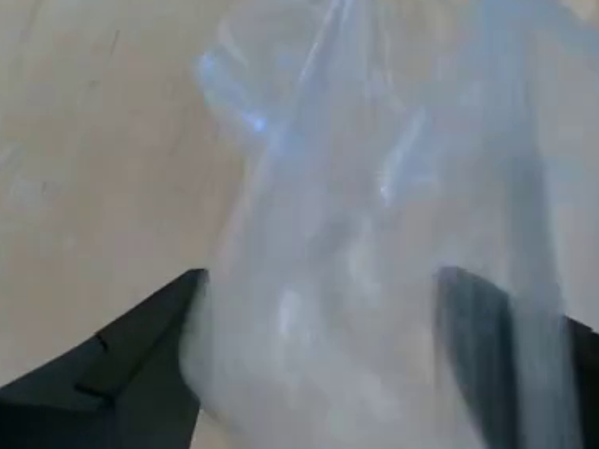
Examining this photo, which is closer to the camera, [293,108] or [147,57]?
[147,57]

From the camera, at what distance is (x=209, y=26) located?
207 millimetres

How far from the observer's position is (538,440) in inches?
2.96

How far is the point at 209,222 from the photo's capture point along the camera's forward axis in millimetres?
202

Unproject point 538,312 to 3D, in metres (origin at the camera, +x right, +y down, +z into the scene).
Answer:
(0.120, 0.044, 0.264)

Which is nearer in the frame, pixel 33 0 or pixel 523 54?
pixel 33 0

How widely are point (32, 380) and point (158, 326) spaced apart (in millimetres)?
20

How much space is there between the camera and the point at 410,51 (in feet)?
0.818

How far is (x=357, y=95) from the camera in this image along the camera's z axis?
0.784ft

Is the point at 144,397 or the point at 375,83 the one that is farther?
the point at 375,83

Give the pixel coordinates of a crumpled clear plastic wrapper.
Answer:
[359,245]

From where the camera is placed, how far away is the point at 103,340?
0.072 m

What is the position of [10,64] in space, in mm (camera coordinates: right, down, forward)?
(-104, -58, 179)

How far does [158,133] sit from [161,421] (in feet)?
0.465

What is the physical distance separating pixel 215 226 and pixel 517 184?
16.2 centimetres

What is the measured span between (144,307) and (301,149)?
0.151 metres

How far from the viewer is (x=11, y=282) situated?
17.4cm

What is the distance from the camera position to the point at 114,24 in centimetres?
19.3
